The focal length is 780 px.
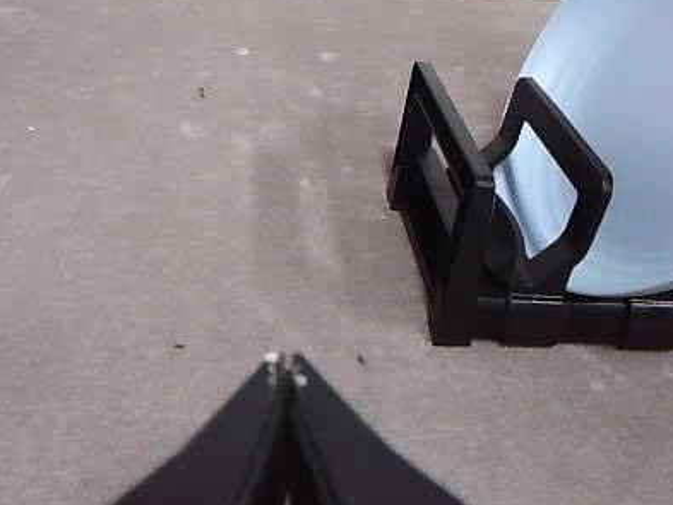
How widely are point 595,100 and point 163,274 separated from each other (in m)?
0.233

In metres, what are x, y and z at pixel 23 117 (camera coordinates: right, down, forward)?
(-0.181, -0.078, 0.437)

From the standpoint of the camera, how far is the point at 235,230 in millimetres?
372

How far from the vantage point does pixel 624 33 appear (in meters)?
0.397

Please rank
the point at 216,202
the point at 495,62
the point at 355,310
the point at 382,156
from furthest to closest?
the point at 495,62 → the point at 382,156 → the point at 216,202 → the point at 355,310

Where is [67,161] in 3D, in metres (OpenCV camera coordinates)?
(-0.142, -0.048, 0.403)

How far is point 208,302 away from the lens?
1.069ft

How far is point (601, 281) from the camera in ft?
1.074

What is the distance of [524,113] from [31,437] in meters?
0.263

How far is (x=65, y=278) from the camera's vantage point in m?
0.325

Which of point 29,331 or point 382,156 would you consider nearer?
point 29,331

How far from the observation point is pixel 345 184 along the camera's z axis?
0.423 metres

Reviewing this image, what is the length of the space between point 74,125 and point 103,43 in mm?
133

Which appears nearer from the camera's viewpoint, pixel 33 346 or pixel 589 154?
pixel 33 346

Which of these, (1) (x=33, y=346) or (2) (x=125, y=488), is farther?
(1) (x=33, y=346)

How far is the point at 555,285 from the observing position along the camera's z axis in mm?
327

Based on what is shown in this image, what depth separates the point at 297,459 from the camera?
10.8 centimetres

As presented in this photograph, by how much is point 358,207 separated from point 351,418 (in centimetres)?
30.2

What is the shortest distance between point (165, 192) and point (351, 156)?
0.381ft

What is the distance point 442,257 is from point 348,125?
0.614 ft

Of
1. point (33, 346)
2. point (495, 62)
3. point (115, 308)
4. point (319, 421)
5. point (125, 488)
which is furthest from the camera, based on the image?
point (495, 62)

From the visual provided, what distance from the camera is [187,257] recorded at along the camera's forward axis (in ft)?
1.143

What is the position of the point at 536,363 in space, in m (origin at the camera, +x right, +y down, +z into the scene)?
(0.081, 0.045, 0.325)
